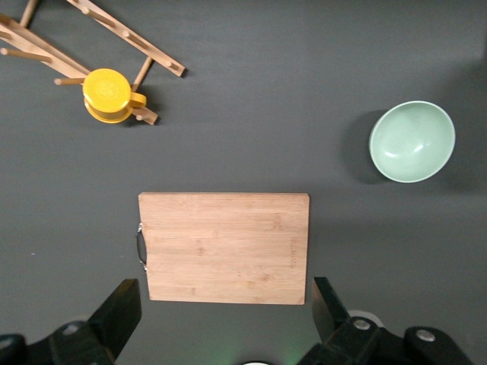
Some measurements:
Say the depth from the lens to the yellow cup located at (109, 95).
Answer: The estimated depth of the yellow cup located at (109, 95) from the camera is 44.4 cm.
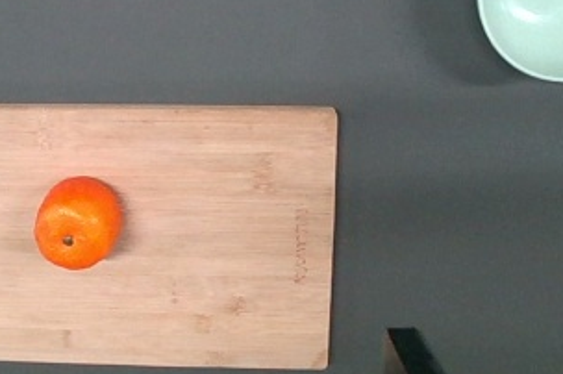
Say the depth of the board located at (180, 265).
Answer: The estimated depth of the board located at (180, 265) from the camera is 61.8 cm.
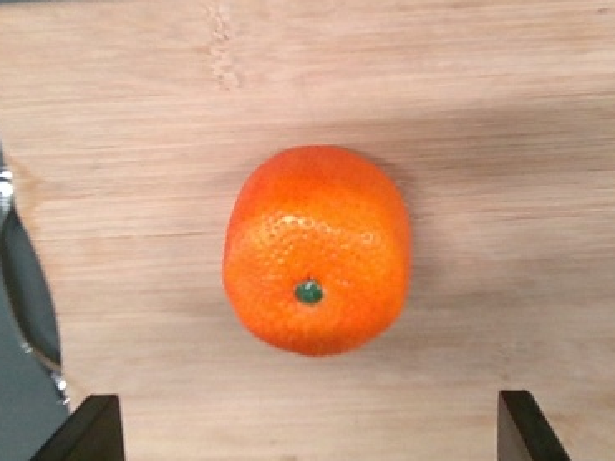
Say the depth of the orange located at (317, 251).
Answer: The estimated depth of the orange located at (317, 251) from the camera is 20.0 cm.
